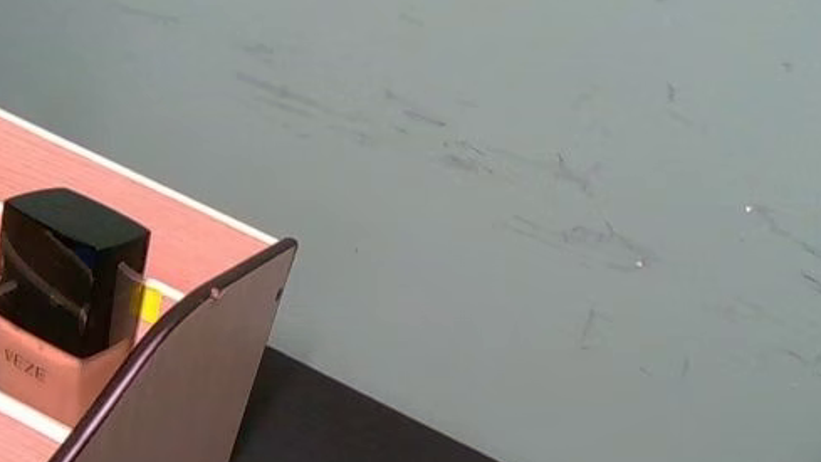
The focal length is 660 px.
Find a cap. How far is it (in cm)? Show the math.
Pixel: (71, 254)
Edges: (60, 347), (79, 194)
Apparent size = √((79 - 60)² + (347 - 194)²) = 154 px
Actual size ≈ 4.9 cm
Depth = focal length × actual size / apparent size = 660 × 4.9 / 154 = 21.0 cm
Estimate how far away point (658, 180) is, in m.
0.369
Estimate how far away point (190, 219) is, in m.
0.273
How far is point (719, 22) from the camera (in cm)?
33.4
